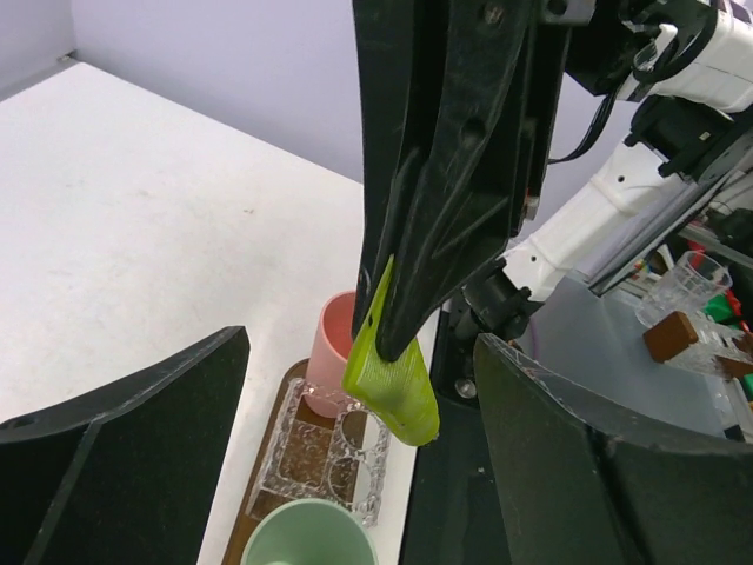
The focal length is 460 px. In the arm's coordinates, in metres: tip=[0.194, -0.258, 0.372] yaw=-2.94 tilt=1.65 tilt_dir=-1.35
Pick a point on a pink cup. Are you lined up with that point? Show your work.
Pink cup: pixel (320, 376)
Where the gripper would land if lowered vertically: (354, 349)
Offset right in the image ~ 0.037 m (measured parallel to the ground, though from here the point appears left of the landing spot)
Offset up in the image ~ 0.149 m (measured parallel to the ground, though from here the point appears below the landing spot)
Image right, in the arm's axes = (cos(yaw), sin(yaw)) = (cos(-2.94), sin(-2.94)) = (-0.980, -0.200)
Image up, in the arm's axes = (-sin(yaw), cos(yaw)) = (0.200, -0.980)
Move = offset right * image right + offset up * image up = 0.037 * (-0.980, -0.200) + 0.149 * (0.200, -0.980) = (-0.006, -0.153) m
New position = tip + move = (0.194, -0.258) + (-0.006, -0.153) = (0.188, -0.411) m
Length of the move = sqrt((-0.006)**2 + (-0.153)**2) = 0.153 m
Lined up (within 0.02 m)? 0.153 >= 0.02, so no
